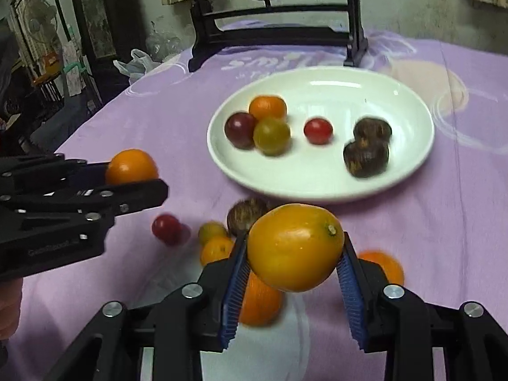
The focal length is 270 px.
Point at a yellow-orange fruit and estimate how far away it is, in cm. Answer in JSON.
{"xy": [295, 253], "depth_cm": 9.3}
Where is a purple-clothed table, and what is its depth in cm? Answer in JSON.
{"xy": [493, 223], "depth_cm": 20.0}
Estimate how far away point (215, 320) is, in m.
0.067
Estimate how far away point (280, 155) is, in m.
0.295
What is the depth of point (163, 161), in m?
0.320
